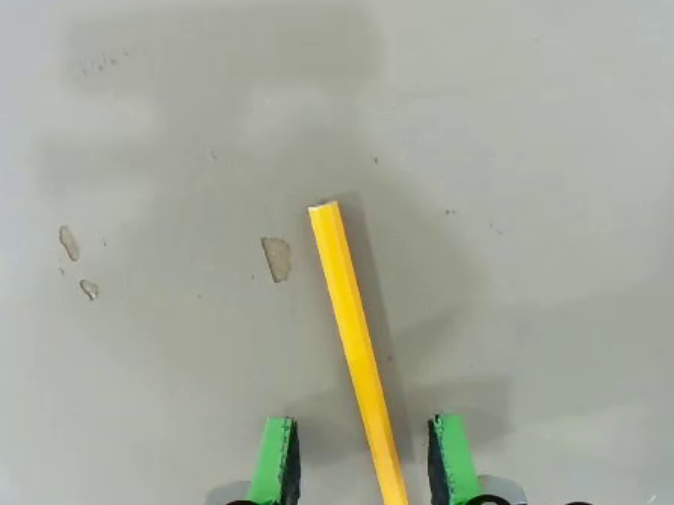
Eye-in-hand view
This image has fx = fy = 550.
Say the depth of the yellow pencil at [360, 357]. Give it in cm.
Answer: 14.7cm
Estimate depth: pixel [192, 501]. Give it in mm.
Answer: 164mm
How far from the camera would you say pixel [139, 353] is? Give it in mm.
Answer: 150mm
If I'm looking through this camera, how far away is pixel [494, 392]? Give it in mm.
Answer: 157mm
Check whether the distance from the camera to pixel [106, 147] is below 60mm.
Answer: no
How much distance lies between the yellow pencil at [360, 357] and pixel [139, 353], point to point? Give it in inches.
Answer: 2.5in
